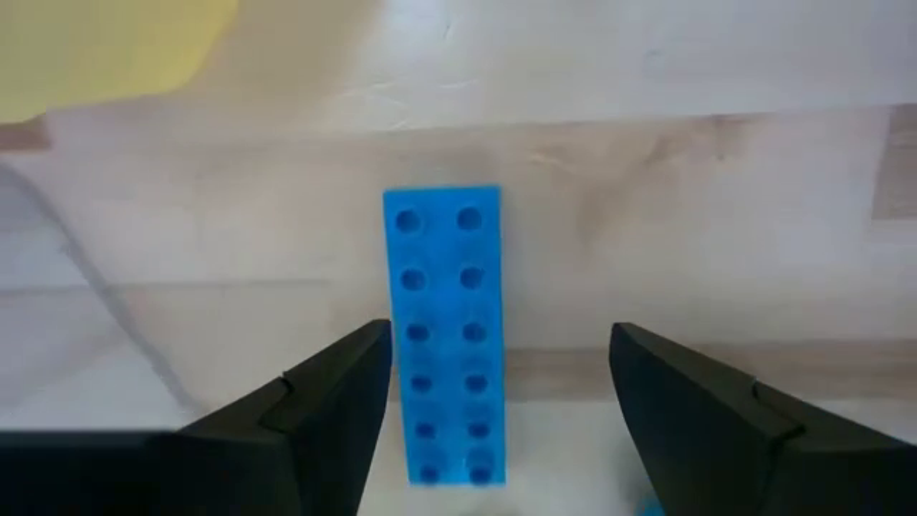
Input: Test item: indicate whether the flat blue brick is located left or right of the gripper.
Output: left
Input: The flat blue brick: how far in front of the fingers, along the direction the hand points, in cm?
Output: 2.2
